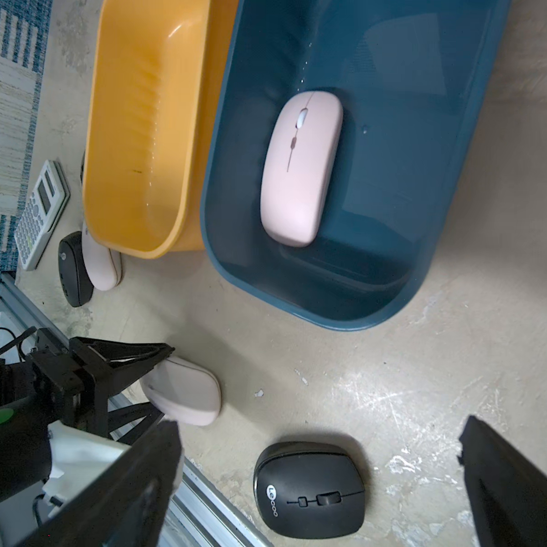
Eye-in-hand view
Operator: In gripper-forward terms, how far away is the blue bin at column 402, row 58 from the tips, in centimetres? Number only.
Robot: 19.1
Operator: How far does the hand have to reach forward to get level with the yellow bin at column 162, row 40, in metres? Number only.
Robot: 0.342
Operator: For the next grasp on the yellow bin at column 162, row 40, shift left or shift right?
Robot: left
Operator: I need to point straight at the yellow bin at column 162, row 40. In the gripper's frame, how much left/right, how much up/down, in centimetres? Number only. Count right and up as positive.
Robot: [-17.5, 14.8]
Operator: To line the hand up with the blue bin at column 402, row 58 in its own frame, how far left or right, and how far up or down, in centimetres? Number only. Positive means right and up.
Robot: [5.6, 11.6]
